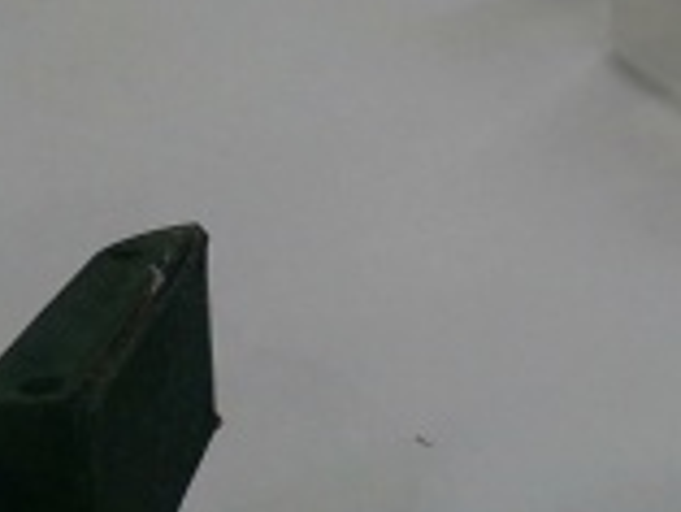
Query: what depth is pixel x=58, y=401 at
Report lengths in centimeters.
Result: roughly 6.9 centimeters
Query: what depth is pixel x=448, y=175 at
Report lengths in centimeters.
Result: roughly 27.5 centimeters
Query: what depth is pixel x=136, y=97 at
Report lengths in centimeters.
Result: roughly 31.3 centimeters
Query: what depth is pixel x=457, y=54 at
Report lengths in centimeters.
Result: roughly 32.2 centimeters
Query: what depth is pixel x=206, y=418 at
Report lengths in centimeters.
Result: roughly 10.0 centimeters
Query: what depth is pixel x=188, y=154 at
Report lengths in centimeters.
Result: roughly 28.8 centimeters
